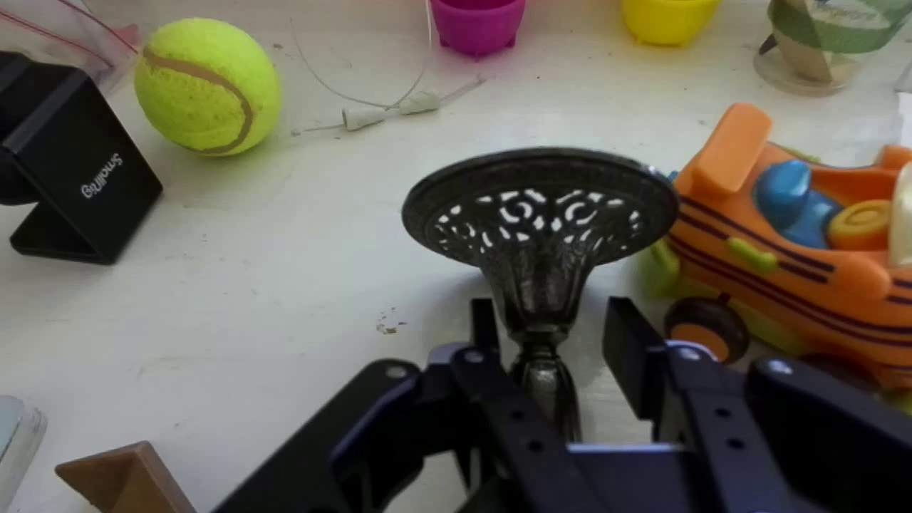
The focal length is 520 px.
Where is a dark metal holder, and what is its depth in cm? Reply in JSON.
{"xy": [539, 285], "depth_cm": 16.0}
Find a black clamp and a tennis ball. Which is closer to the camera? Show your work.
Black clamp: at (86, 170), depth: about 21.0 cm
Tennis ball: at (206, 86), depth: about 23.3 cm
Comparison: 21.0 < 23.3
Closer: black clamp
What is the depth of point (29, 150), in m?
0.187
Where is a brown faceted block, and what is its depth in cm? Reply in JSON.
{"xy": [125, 477], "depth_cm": 16.3}
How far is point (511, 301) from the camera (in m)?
0.164
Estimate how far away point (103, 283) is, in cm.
22.9
